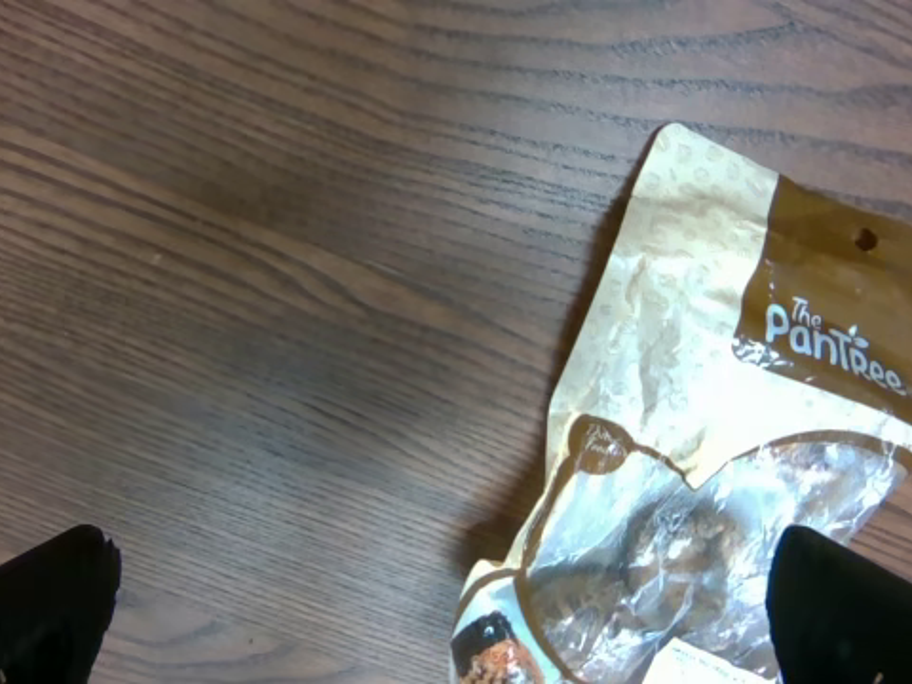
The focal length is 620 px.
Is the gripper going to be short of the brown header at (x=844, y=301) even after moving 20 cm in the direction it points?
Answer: no
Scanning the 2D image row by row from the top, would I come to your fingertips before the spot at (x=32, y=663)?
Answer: yes
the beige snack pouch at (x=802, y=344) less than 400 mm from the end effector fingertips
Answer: yes
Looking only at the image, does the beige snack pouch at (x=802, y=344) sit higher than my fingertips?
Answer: yes
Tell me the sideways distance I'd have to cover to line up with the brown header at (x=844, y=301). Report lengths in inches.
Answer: right by 5.2
